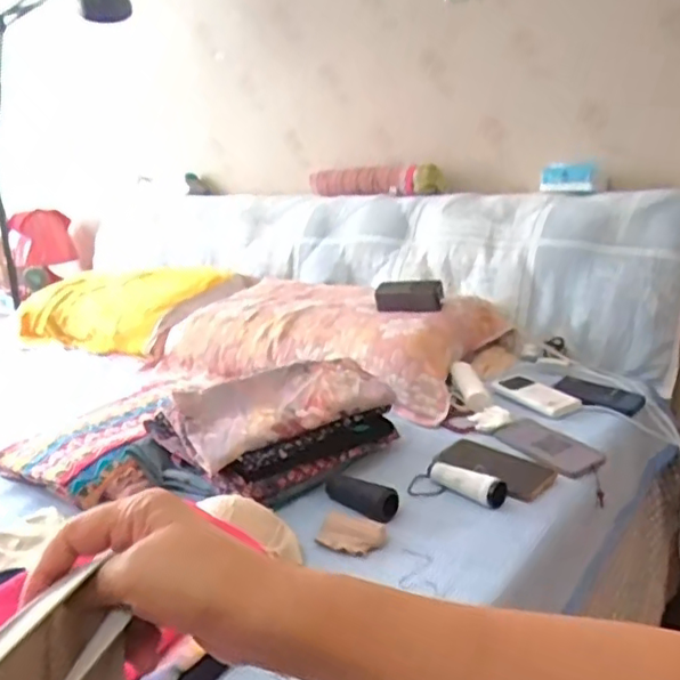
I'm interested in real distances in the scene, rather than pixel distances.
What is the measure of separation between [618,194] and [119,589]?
122.6 cm

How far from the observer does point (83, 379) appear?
1528 millimetres

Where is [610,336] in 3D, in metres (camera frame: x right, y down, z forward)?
(0.513, -0.008, 1.292)

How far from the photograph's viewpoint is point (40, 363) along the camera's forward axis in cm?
165.0

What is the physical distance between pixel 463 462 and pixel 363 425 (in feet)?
0.51

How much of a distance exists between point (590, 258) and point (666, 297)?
0.15 meters

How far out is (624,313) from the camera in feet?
4.22

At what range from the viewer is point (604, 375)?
1230mm

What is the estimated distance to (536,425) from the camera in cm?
107.7

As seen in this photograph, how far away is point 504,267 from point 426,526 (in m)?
0.68

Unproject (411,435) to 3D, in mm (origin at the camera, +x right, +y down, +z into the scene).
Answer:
(113, 151, 1083)

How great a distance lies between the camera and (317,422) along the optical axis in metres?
0.94

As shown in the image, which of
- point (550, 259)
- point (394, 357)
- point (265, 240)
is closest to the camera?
point (394, 357)

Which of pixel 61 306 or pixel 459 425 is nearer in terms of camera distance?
pixel 459 425

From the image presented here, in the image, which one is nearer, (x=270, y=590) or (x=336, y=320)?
(x=270, y=590)

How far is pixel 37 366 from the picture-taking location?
1.64m

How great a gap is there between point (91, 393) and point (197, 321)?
0.28 metres

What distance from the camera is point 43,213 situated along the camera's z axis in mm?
2444

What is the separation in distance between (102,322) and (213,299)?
0.930 feet

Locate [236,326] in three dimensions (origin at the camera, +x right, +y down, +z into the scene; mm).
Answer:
(-211, -27, 1393)

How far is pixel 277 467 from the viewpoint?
0.90 meters

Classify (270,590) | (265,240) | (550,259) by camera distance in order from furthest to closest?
(265,240)
(550,259)
(270,590)
